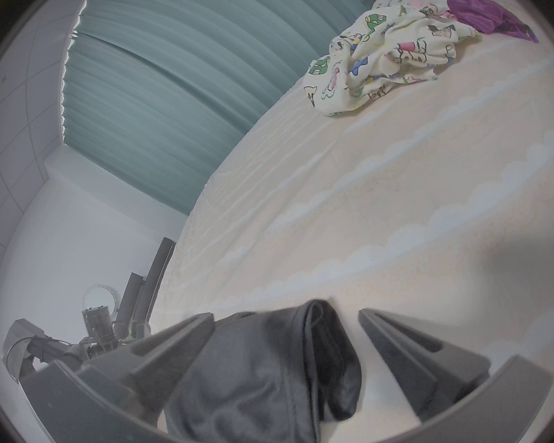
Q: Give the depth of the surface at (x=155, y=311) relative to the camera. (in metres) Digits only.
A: 0.633
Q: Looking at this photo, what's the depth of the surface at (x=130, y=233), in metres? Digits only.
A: 1.836
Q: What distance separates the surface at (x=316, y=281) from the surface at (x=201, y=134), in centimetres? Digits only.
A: 178.3
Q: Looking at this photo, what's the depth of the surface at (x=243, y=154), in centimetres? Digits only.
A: 66.9
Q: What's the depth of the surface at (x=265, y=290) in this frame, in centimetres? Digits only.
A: 15.4
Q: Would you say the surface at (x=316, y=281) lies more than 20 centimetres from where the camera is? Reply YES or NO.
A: NO.
